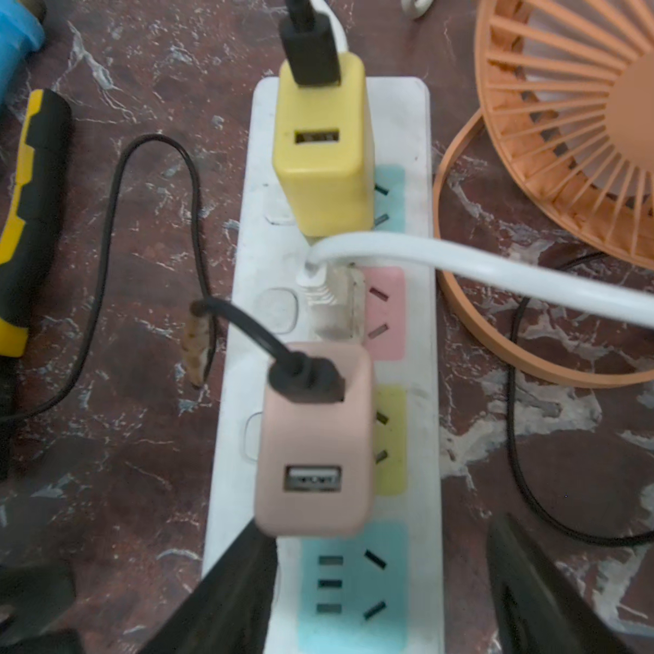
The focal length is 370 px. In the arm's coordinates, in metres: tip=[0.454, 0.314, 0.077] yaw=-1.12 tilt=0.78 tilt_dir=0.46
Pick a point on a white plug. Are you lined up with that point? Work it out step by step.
White plug: at (329, 294)
Where the gripper would land if it went straight down: (384, 515)
Error right in the picture ≈ -0.016 m
Error up in the picture ≈ 0.059 m
Picture right, in the arm's axes = (cos(yaw), sin(yaw)) = (cos(-1.12), sin(-1.12)) = (0.436, -0.900)
Picture up, in the arm's axes = (-sin(yaw), cos(yaw)) = (0.900, 0.436)
Move = error right · picture right + error up · picture up = -0.016 · (0.436, -0.900) + 0.059 · (0.900, 0.436) = (0.046, 0.040) m
Goal = tip + move = (0.454, 0.314) + (0.046, 0.040) = (0.500, 0.354) m
Length of the move = √(0.046² + 0.040²) = 0.061 m
Lined up (within 0.02 m)? 0.061 ≥ 0.02, so no
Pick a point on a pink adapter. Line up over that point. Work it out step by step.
Pink adapter: at (315, 448)
Where the gripper would land if it went straight down: (384, 515)
Error right in the picture ≈ -0.015 m
Error up in the picture ≈ 0.019 m
Picture right, in the arm's axes = (cos(yaw), sin(yaw)) = (cos(-1.12), sin(-1.12)) = (0.436, -0.900)
Picture up, in the arm's axes = (-sin(yaw), cos(yaw)) = (0.900, 0.436)
Move = error right · picture right + error up · picture up = -0.015 · (0.436, -0.900) + 0.019 · (0.900, 0.436) = (0.011, 0.022) m
Goal = tip + move = (0.454, 0.314) + (0.011, 0.022) = (0.465, 0.336) m
Length of the move = √(0.011² + 0.022²) = 0.025 m
Lined up before moving (within 0.02 m)? 0.025 ≥ 0.02, so no
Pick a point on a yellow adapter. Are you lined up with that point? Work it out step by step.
Yellow adapter: at (323, 164)
Where the gripper would land if it went straight down: (384, 515)
Error right in the picture ≈ -0.017 m
Error up in the picture ≈ 0.087 m
Picture right, in the arm's axes = (cos(yaw), sin(yaw)) = (cos(-1.12), sin(-1.12)) = (0.436, -0.900)
Picture up, in the arm's axes = (-sin(yaw), cos(yaw)) = (0.900, 0.436)
Move = error right · picture right + error up · picture up = -0.017 · (0.436, -0.900) + 0.087 · (0.900, 0.436) = (0.071, 0.053) m
Goal = tip + move = (0.454, 0.314) + (0.071, 0.053) = (0.525, 0.367) m
Length of the move = √(0.071² + 0.053²) = 0.089 m
Lined up (within 0.02 m)? 0.089 ≥ 0.02, so no
